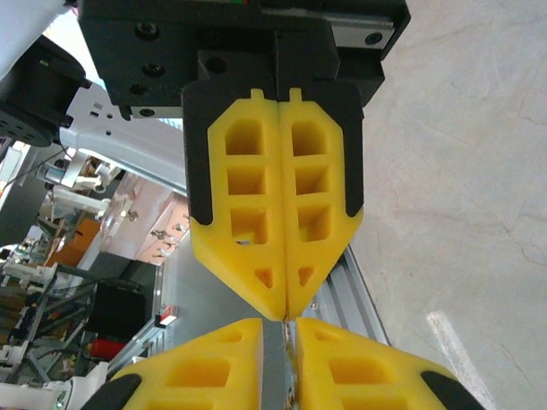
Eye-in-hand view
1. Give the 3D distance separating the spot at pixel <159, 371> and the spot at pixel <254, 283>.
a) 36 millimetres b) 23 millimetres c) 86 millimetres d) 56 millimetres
a) 36 millimetres
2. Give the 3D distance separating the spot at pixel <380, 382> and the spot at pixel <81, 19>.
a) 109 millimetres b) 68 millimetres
a) 109 millimetres
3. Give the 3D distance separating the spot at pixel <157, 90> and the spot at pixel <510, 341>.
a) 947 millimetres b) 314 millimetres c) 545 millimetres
b) 314 millimetres
